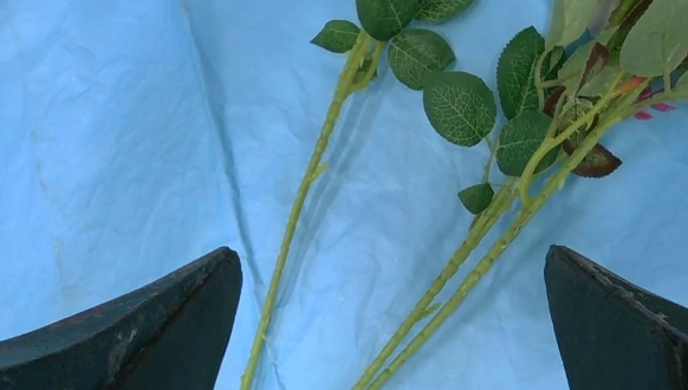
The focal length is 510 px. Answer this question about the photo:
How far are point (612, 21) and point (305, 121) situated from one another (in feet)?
0.554

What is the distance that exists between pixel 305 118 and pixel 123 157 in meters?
0.124

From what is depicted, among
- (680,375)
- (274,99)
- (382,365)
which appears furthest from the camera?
(274,99)

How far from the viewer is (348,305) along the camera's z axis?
27.7 centimetres

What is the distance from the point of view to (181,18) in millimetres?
337

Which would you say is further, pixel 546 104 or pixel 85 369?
pixel 546 104

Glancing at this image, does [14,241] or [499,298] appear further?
[14,241]

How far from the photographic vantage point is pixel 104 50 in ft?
1.171

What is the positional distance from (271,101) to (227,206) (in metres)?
0.067

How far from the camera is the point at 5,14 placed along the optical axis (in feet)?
1.296

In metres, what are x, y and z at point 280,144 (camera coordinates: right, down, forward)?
(-0.036, -0.029, 0.302)

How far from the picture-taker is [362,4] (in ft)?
0.838

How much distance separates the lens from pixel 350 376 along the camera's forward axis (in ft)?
0.891

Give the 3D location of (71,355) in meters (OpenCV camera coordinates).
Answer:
(-0.039, 0.023, 0.079)

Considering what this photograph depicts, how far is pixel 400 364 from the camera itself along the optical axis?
259 mm

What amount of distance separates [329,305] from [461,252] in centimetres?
8.0

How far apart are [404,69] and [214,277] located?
0.180 meters

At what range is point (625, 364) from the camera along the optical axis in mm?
91

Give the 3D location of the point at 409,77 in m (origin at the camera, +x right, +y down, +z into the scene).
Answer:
(0.036, -0.064, 0.274)

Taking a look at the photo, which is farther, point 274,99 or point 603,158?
point 274,99

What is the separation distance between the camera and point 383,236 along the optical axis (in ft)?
0.902

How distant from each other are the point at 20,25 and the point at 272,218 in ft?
0.814

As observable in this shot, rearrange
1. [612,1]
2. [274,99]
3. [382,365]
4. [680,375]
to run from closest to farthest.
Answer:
[680,375] → [612,1] → [382,365] → [274,99]
